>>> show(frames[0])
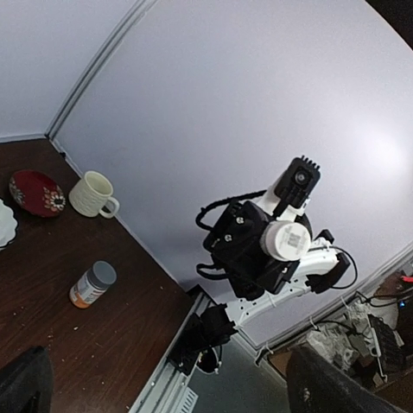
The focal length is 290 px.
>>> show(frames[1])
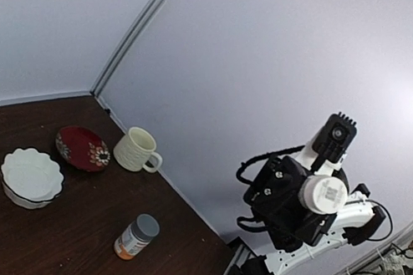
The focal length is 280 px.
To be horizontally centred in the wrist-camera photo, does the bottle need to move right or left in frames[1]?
right
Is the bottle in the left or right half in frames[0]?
left
